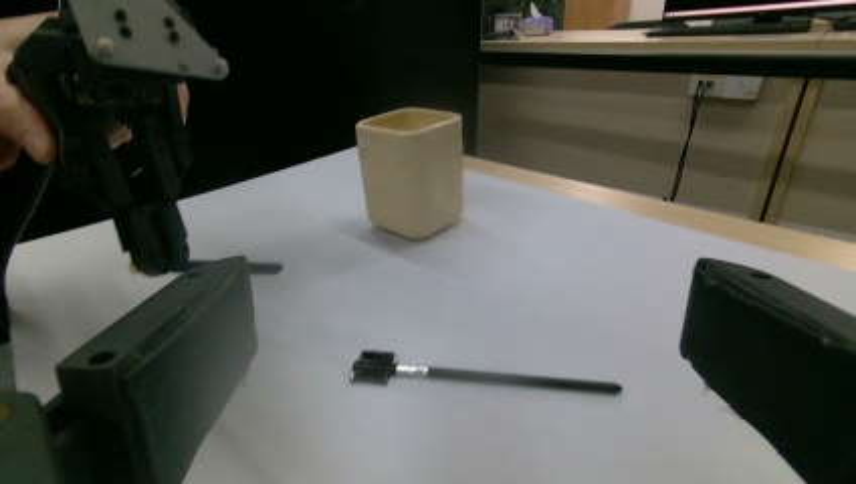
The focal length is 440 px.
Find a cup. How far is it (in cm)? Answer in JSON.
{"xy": [410, 136], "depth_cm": 37.7}
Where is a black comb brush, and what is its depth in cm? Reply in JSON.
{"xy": [376, 368], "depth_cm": 27.9}
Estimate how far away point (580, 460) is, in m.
0.22
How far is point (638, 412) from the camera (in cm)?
24.0
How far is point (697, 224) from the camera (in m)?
0.47
